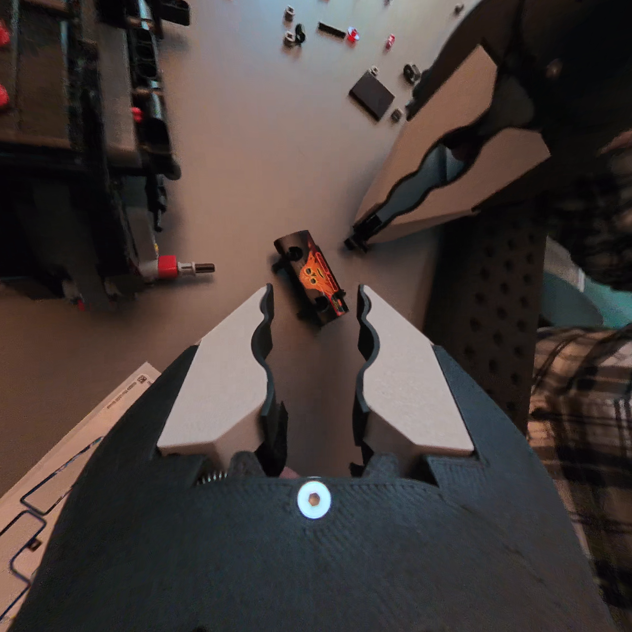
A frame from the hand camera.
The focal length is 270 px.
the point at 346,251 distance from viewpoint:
184 millimeters
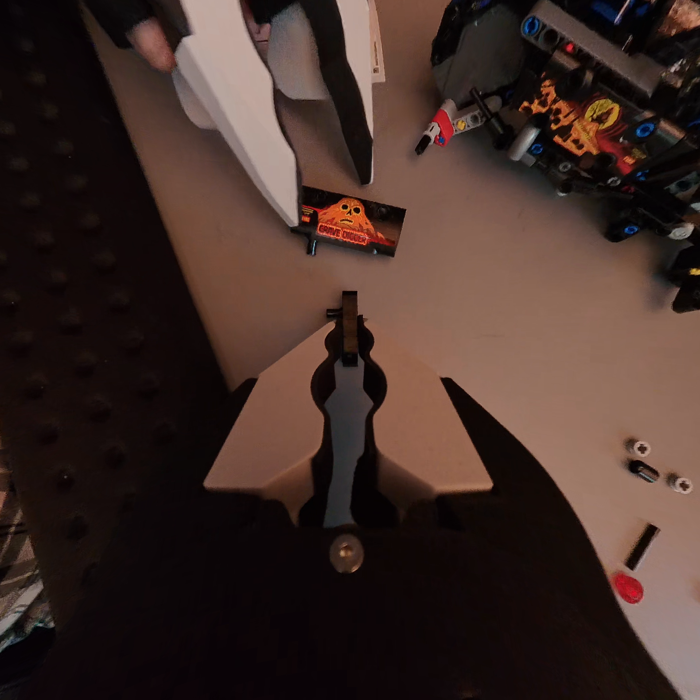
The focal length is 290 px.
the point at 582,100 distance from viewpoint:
111 millimeters
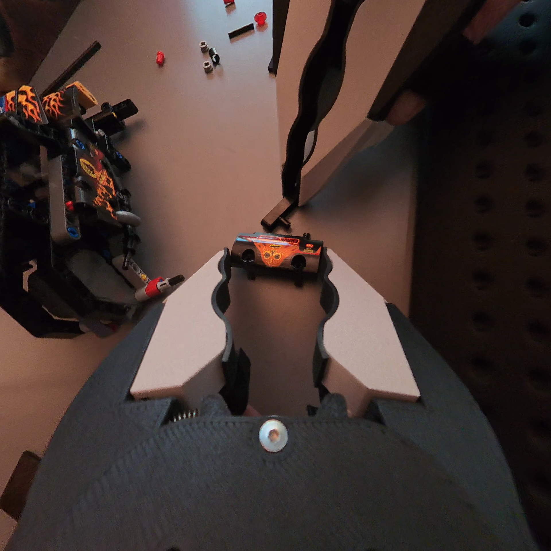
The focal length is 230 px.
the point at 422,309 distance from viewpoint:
129 millimeters
